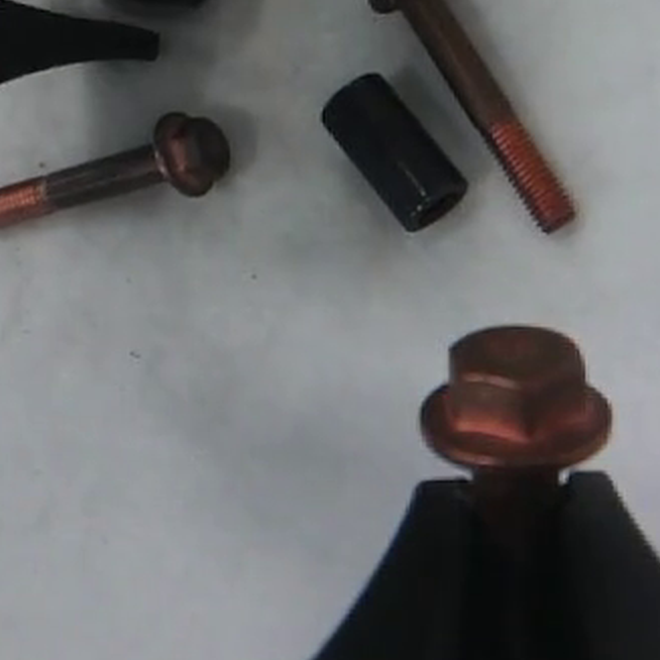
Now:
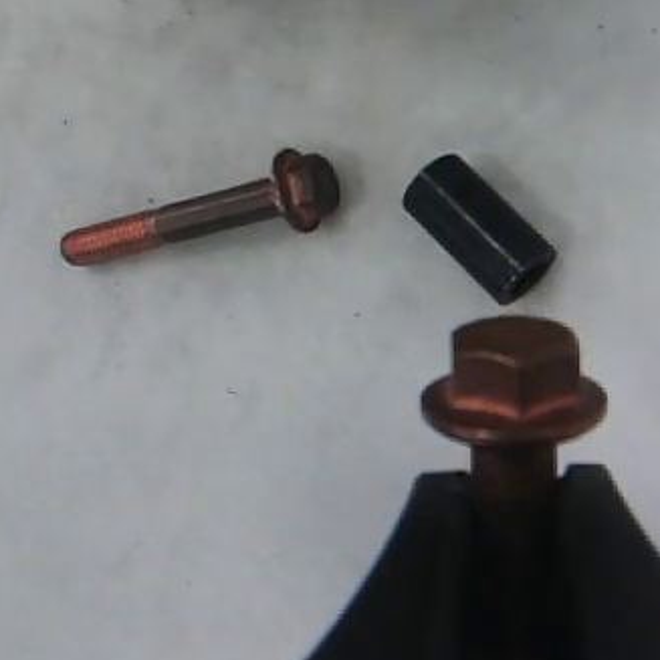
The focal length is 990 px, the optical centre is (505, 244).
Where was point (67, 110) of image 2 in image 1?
out of view
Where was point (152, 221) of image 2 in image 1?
[43, 187]
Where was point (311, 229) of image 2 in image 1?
[202, 193]
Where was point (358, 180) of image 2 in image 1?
[249, 141]
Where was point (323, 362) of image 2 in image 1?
[223, 323]
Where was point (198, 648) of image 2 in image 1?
[116, 600]
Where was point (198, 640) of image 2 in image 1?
[115, 592]
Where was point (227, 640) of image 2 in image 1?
[142, 591]
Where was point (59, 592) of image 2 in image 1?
out of view
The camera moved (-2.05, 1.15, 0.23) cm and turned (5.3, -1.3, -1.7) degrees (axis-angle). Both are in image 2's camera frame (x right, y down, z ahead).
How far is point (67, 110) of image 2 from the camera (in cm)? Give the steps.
In image 1: out of view, so can't triangulate
Depth by eye ≈ 26.6 cm
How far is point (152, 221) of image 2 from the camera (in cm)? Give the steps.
In image 1: (43, 187)
Lens distortion: small
Corrected for the turn = (43, 187) rotated by (-5.3, 1.3, 1.7) degrees = (71, 266)
Disparity in x = 71 - 152 = -81 px
Pixels from centre = 71 - 505 = -434 px
Depth = (focal length × move right - pixels from centre × move ahead) / disparity = (990 × (-2.05) - (-434) × 0.23) / (-81) = (-2029.5 - (-99.82)) / (-81) = -1929.68 / (-81) = 23.8 cm
